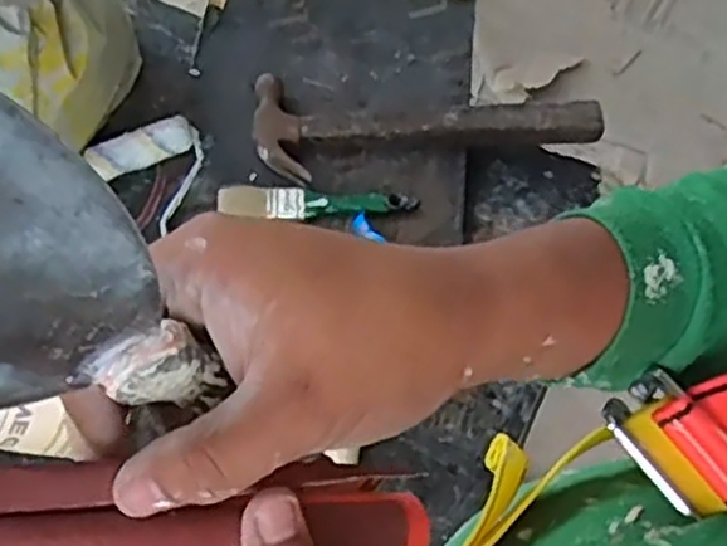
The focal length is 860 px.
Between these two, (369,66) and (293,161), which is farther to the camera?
(369,66)

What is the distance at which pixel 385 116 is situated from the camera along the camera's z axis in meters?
0.84

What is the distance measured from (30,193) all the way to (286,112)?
0.67 m

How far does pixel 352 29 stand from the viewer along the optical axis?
935 millimetres

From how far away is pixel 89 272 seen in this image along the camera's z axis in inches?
8.46

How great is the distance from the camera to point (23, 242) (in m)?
0.20

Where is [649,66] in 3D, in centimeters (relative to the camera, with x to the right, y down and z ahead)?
(68.2, -49.4, 208.1)

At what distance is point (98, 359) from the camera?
249 mm

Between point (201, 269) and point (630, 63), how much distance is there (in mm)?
1990

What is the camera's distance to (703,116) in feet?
6.40

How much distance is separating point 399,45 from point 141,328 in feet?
2.41

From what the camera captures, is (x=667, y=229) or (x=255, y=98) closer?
(x=667, y=229)

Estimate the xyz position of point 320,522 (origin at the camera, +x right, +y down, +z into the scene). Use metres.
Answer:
(-0.016, 0.090, 0.306)

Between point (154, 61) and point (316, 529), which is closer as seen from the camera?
point (316, 529)

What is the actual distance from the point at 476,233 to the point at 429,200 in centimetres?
5.9

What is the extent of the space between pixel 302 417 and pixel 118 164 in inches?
25.43

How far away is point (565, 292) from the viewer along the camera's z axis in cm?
29.1

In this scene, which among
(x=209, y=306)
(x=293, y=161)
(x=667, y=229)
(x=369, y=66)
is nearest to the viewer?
(x=209, y=306)

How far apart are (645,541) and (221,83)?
0.67m

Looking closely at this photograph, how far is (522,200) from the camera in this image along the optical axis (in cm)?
85.2

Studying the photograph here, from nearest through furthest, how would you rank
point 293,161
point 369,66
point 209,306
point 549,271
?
1. point 209,306
2. point 549,271
3. point 293,161
4. point 369,66

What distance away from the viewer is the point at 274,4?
0.95m

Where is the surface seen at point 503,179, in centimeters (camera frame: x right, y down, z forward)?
(14.1, -9.4, 87.0)
